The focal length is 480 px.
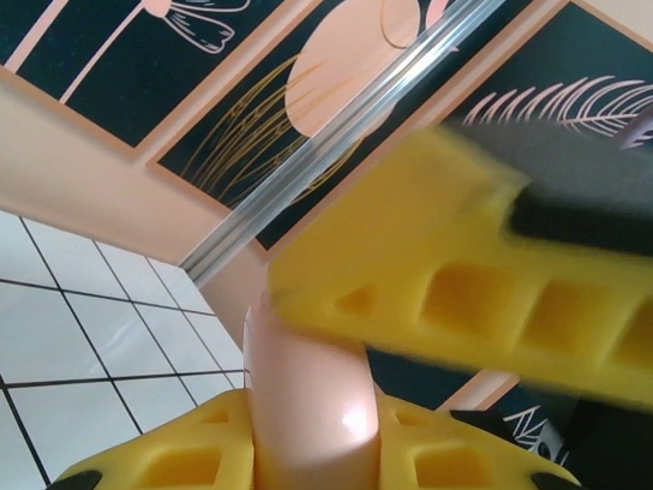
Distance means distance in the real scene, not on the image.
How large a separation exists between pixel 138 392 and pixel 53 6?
12.86 inches

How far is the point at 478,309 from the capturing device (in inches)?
2.63

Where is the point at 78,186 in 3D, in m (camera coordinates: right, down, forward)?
(-0.277, -0.065, 0.518)

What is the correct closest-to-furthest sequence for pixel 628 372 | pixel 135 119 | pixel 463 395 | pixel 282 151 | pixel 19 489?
pixel 628 372 → pixel 19 489 → pixel 135 119 → pixel 463 395 → pixel 282 151

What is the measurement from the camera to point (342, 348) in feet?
0.247

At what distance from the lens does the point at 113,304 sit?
48.0 cm

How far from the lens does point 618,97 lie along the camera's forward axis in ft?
2.246

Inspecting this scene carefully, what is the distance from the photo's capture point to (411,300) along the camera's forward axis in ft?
0.211

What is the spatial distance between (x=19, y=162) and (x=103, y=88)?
109 mm

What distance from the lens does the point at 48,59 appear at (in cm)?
39.9

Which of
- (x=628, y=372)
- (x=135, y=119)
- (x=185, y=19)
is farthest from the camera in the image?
(x=135, y=119)

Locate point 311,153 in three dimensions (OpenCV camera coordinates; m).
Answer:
(-0.025, -0.149, 0.773)

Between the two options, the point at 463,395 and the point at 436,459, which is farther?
the point at 463,395

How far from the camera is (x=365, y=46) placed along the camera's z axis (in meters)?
0.684

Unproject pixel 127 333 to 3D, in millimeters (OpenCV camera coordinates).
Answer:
(-196, 87, 460)

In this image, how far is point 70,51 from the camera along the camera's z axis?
40.7 centimetres

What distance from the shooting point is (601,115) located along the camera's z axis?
686 mm

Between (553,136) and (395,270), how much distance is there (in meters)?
0.044

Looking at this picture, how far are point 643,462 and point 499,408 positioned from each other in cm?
59.4

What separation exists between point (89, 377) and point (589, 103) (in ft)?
2.376

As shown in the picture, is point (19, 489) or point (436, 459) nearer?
point (436, 459)

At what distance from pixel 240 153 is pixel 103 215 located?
0.674ft
